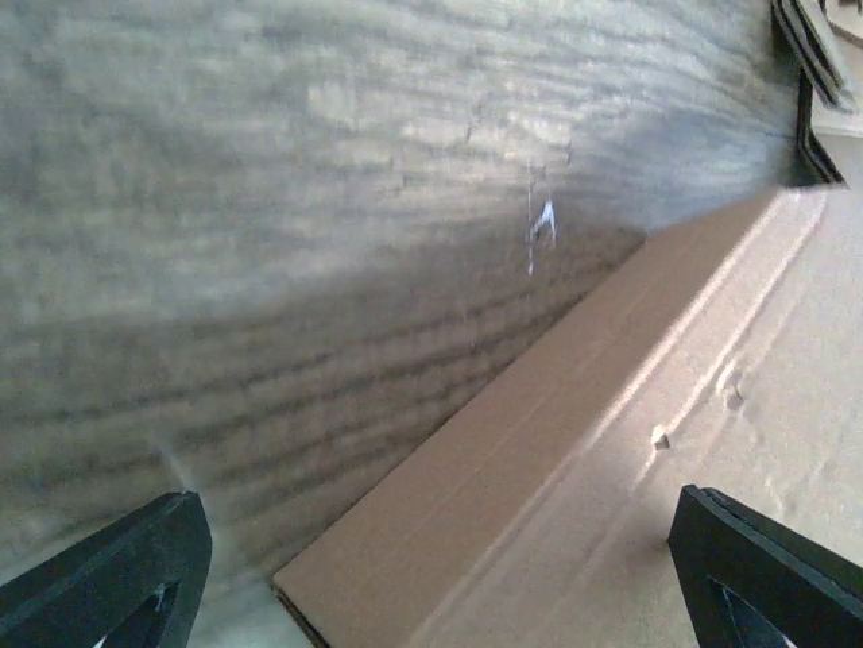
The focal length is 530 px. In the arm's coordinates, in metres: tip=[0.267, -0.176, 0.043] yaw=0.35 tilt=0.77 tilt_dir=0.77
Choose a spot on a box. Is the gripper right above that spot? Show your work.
Box: pixel (708, 367)
Where the gripper would land: (440, 521)
Gap right in the picture ≈ 0.069 m
Gap up in the picture ≈ 0.021 m
Picture right, in the arm's axes = (cos(yaw), sin(yaw)) = (cos(0.35), sin(0.35)) = (0.939, 0.343)
Picture up, in the arm's axes = (-sin(yaw), cos(yaw)) = (-0.343, 0.939)
Move = gap right * picture right + gap up * picture up = 0.069 * (0.939, 0.343) + 0.021 * (-0.343, 0.939) = (0.058, 0.043) m
Goal = tip + move = (0.267, -0.176) + (0.058, 0.043) = (0.325, -0.133) m
Length of the move = sqrt(0.058^2 + 0.043^2) = 0.072 m
Lined up (within 0.02 m)? 0.072 >= 0.02, so no
